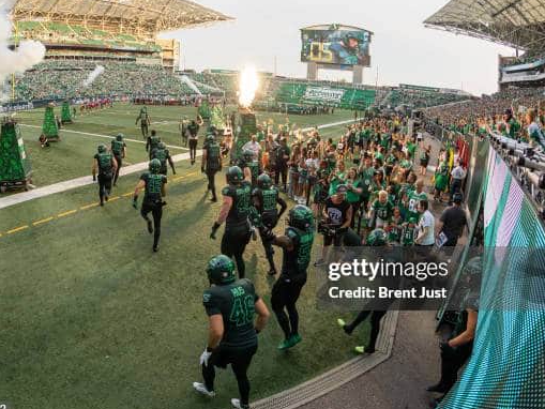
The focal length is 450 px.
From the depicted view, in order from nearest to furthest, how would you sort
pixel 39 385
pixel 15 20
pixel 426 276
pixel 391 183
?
pixel 39 385 < pixel 426 276 < pixel 391 183 < pixel 15 20

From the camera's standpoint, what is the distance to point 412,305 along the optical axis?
8.08m

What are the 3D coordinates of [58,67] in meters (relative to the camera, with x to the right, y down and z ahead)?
(-33.62, -21.43, 69.55)

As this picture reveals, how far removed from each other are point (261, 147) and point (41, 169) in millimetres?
8706

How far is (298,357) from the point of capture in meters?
6.37

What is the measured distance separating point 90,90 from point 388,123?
4932 cm

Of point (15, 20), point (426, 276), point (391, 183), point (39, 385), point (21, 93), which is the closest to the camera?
point (39, 385)

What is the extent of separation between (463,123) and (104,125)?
2401cm

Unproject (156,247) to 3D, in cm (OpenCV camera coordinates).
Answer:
(-256, 96, 987)

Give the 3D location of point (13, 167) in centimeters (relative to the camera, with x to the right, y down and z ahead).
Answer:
(-827, -118, 1409)

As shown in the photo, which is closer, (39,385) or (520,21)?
(39,385)

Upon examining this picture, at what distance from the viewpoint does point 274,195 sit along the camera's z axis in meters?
8.94

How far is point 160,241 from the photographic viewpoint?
34.2 feet

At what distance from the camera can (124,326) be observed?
22.5ft

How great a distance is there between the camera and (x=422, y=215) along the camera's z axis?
8.27 m

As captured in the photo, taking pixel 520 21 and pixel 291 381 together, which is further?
pixel 520 21

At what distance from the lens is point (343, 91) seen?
79.7 metres

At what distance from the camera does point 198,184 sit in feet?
52.7

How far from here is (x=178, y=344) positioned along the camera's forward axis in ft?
21.2

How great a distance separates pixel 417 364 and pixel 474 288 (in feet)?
6.41

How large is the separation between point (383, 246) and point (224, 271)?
287cm

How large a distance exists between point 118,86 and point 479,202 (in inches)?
2765

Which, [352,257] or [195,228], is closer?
[352,257]
